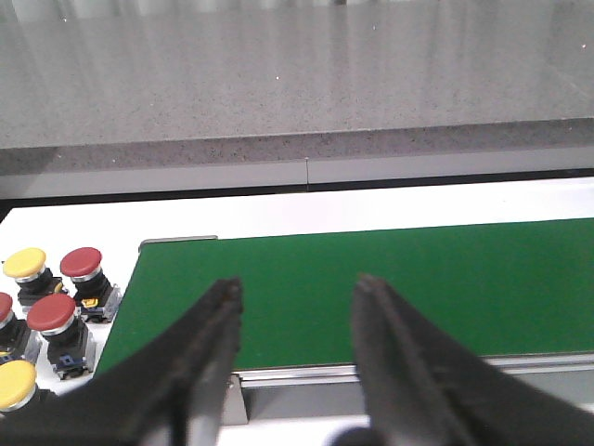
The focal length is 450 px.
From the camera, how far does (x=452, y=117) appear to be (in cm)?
57.9

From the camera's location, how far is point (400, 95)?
0.64m

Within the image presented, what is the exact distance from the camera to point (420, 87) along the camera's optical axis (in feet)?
2.15

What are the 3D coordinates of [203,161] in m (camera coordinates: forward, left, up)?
(0.600, 0.124, 0.054)

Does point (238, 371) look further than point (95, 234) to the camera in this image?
No

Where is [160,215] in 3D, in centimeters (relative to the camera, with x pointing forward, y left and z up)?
(60.8, 18.4, -1.7)

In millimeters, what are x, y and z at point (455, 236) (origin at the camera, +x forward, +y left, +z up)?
(442, -152, -33)

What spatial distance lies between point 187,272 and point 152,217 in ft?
0.68

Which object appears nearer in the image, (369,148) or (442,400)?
(442,400)

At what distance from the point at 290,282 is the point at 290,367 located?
86 millimetres

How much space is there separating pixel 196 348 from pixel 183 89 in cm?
66.1

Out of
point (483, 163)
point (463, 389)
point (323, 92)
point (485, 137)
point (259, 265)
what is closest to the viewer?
point (463, 389)

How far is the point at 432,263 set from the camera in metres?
0.42

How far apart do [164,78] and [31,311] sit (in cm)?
45.1

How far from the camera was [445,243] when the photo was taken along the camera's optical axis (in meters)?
0.43

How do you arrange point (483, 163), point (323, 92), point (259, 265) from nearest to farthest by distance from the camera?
1. point (259, 265)
2. point (483, 163)
3. point (323, 92)

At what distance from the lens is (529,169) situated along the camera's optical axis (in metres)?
0.63

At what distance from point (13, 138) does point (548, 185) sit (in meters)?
0.71

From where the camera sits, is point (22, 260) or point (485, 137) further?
point (485, 137)

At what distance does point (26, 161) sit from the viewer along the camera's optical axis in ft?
1.95

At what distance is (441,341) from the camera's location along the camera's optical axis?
0.09 metres

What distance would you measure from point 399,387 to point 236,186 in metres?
0.56

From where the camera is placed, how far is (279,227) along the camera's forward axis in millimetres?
576
